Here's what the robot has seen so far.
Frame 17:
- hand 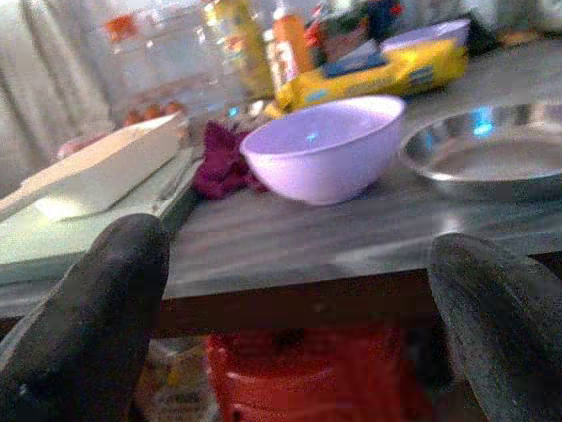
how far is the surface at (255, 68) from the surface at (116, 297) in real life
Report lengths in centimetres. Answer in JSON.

{"value_cm": 75.5}

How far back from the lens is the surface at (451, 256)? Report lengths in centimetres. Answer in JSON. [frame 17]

{"value_cm": 9.2}

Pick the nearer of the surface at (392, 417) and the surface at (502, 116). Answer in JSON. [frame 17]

{"value": "surface at (502, 116)"}

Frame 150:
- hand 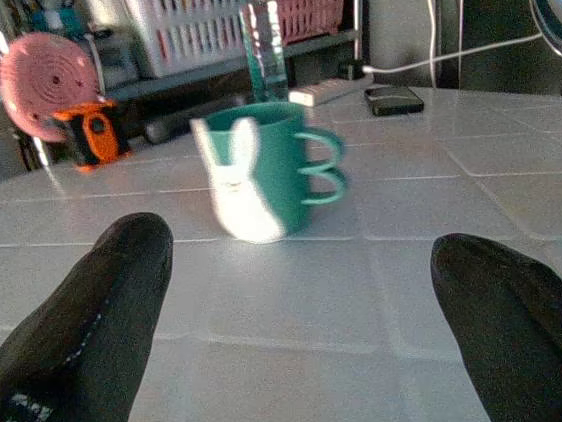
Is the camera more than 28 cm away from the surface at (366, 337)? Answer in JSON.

{"value": false}

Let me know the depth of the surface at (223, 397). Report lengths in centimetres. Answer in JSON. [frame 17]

{"value_cm": 60.3}

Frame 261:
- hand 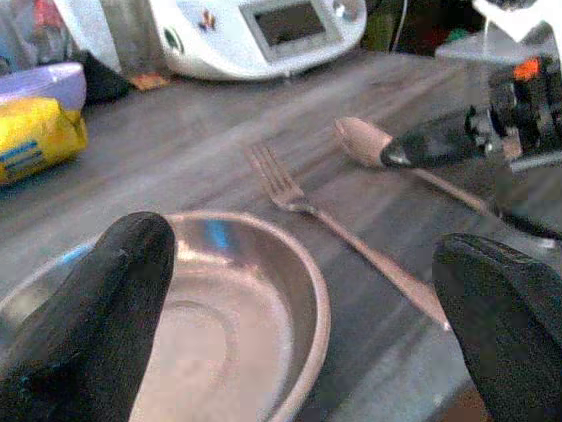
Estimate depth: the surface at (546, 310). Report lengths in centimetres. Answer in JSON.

{"value_cm": 6.5}

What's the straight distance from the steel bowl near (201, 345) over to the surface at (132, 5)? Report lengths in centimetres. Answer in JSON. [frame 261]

{"value_cm": 56.9}

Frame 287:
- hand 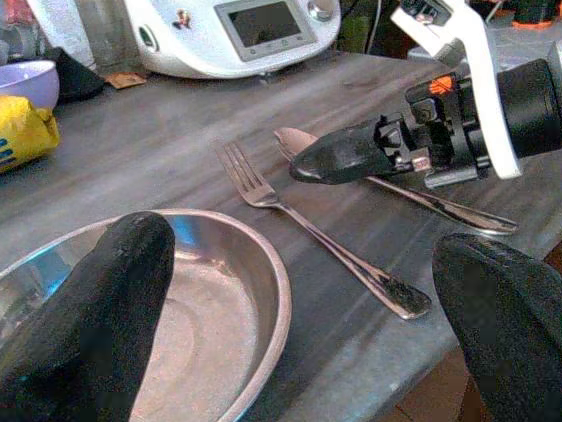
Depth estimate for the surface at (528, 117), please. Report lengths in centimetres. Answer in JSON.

{"value_cm": 18.1}

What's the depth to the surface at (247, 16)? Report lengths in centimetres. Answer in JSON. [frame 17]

{"value_cm": 74.4}

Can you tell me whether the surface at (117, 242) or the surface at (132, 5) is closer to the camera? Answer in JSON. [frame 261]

{"value": "surface at (117, 242)"}

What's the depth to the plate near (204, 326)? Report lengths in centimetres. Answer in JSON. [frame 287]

{"value_cm": 19.2}

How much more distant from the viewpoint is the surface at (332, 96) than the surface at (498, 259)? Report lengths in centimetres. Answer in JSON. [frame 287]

{"value_cm": 36.5}

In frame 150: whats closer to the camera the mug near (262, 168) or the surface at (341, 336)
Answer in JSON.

{"value": "surface at (341, 336)"}

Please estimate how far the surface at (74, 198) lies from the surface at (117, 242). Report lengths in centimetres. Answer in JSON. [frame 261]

{"value_cm": 28.7}

